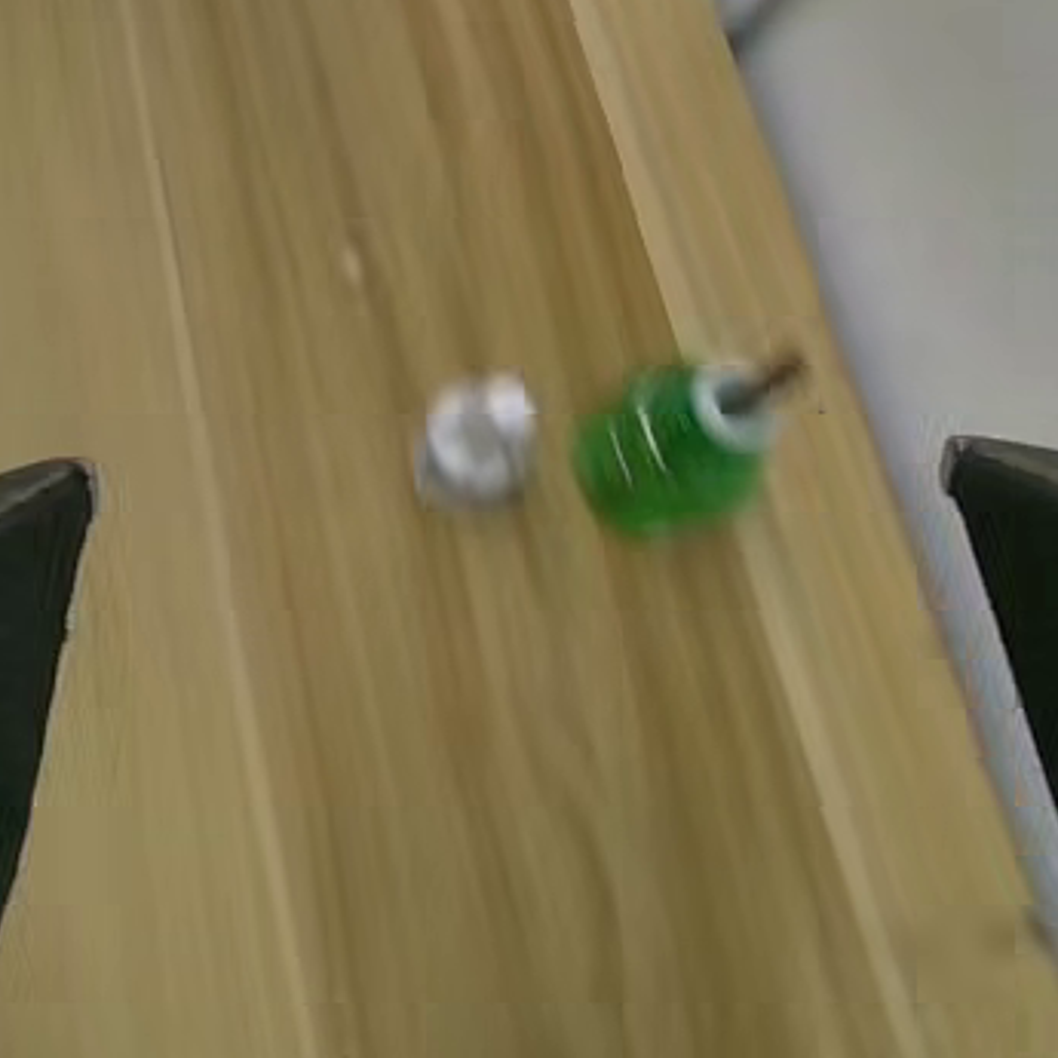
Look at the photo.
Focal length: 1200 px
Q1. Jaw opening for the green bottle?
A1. Best guess: 4.9 centimetres.

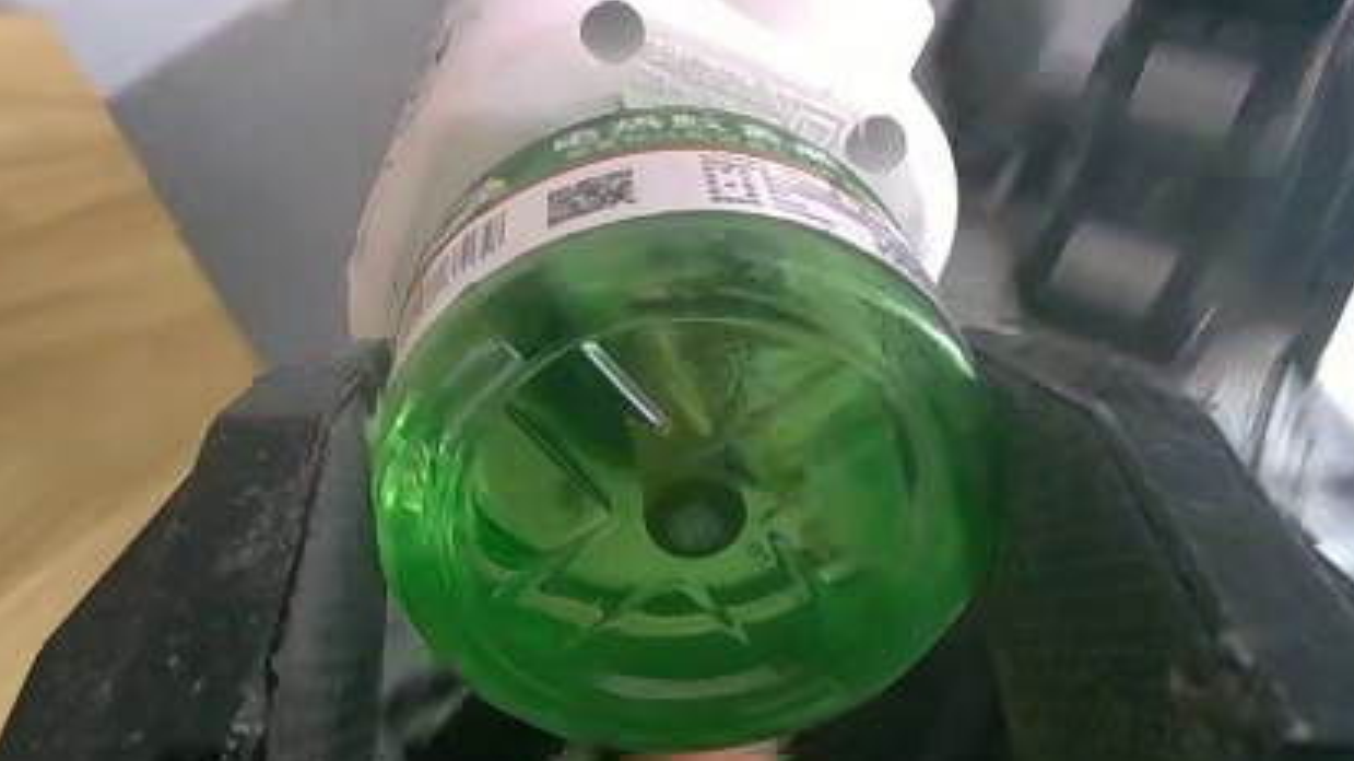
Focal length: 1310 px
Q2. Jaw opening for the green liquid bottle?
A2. Best guess: 4.1 centimetres.

